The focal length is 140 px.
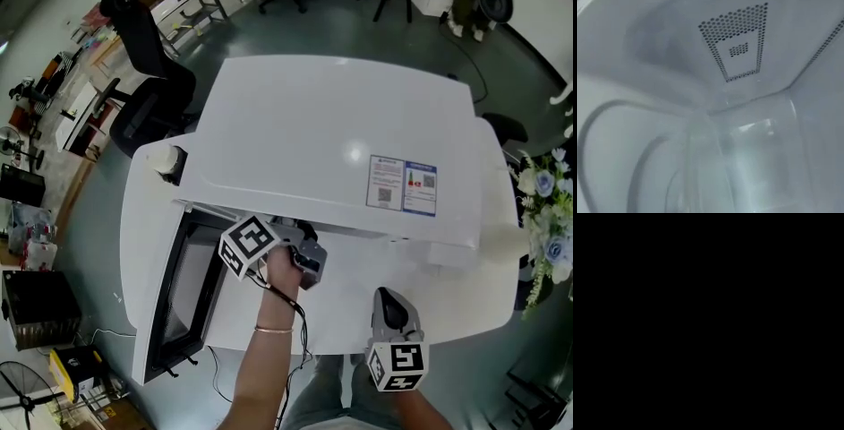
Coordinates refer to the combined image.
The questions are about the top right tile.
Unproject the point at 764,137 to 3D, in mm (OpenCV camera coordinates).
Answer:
(104, 57, 258)

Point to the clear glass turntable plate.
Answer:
(749, 166)

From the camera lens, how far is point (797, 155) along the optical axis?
0.228 metres

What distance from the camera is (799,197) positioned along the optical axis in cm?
20.4

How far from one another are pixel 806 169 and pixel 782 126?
3.89 inches

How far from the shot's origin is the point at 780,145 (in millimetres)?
244

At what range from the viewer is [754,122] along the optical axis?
0.269 metres

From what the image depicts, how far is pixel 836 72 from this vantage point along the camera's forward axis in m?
0.122

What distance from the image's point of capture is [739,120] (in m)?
0.278

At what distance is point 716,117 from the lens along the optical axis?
28.6 cm

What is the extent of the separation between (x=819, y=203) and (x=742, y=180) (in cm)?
16.0

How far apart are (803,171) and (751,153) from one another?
4.33 inches

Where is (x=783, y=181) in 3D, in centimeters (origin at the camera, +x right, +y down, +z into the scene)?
(14.4, 14.1, 22.5)

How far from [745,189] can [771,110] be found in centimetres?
16.8

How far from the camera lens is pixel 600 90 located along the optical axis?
0.084 meters
